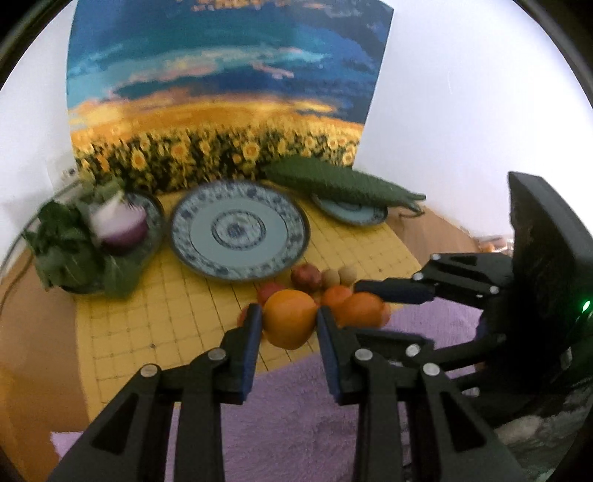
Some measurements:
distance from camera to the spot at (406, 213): 41.4 centimeters
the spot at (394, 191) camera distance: 35.7 centimeters
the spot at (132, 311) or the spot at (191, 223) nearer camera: the spot at (132, 311)
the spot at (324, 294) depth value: 22.6 centimeters
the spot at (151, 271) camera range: 21.9 centimeters
